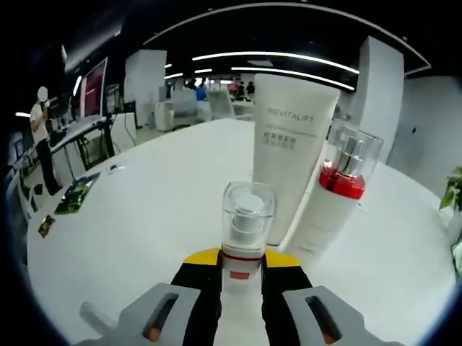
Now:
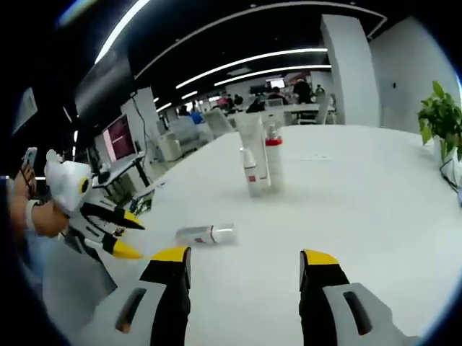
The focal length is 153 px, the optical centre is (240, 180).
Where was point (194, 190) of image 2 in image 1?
[140, 201]
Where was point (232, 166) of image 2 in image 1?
[217, 172]
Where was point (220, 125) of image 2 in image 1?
[223, 107]
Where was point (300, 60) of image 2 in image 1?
[326, 73]
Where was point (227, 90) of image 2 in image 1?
[241, 77]
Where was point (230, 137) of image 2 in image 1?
[228, 123]
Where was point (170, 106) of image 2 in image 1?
[180, 76]
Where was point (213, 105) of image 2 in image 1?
[223, 88]
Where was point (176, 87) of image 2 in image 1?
[192, 59]
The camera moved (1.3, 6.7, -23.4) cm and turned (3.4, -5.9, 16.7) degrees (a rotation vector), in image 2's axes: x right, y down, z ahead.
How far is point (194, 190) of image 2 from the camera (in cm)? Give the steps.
In image 1: (140, 201)
Lens distortion: too large to triangulate
Depth ≈ 47.7 cm
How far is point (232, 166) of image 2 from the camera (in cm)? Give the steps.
In image 1: (217, 172)
Lens distortion: small
With the camera's turn undone = (217, 172) rotated by (-3.4, 5.9, -16.7) degrees = (233, 186)
Disparity in y = 186 - 166 = 20 px
Pixels from centre = 186 - 180 = 6 px
Depth = (focal length × move down - pixels from centre × move ahead) / disparity = (153 × 6.7 - 6 × (-23.4)) / 20 = (1025.1 - (-140.4)) / 20 = 1165.5 / 20 = 58.3 cm
